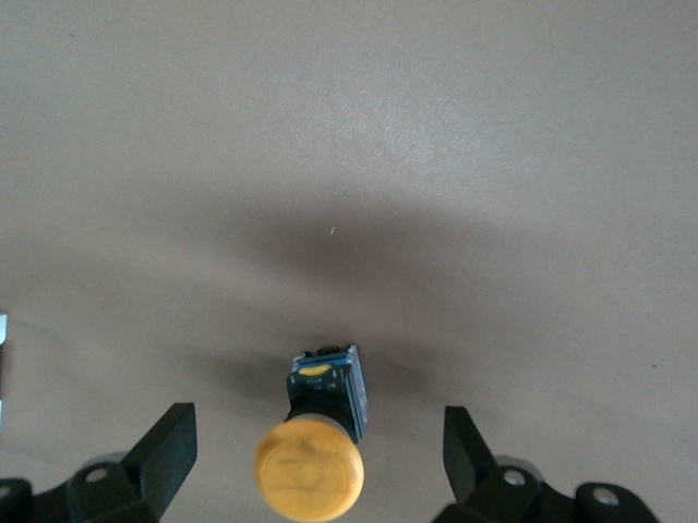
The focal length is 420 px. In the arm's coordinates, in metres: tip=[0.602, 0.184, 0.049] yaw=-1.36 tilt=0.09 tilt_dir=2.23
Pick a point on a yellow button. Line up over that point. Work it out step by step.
Yellow button: pixel (308, 472)
Where the gripper would land: (323, 416)
Offset right in the image ≈ -0.001 m
Offset up in the image ≈ -0.006 m
Image right, in the arm's axes = (cos(yaw), sin(yaw)) = (cos(-1.36), sin(-1.36)) = (0.209, -0.978)
Image up, in the arm's axes = (-sin(yaw), cos(yaw)) = (0.978, 0.209)
Move = offset right * image right + offset up * image up = -0.001 * (0.209, -0.978) + (-0.006) * (0.978, 0.209) = (-0.006, 0.000) m
New position = tip + move = (0.602, 0.184) + (-0.006, 0.000) = (0.596, 0.184) m
Distance to move = sqrt((-0.006)^2 + 0.000^2) = 0.006 m
Already lined up (within 0.02 m)? 0.006 < 0.02, so yes
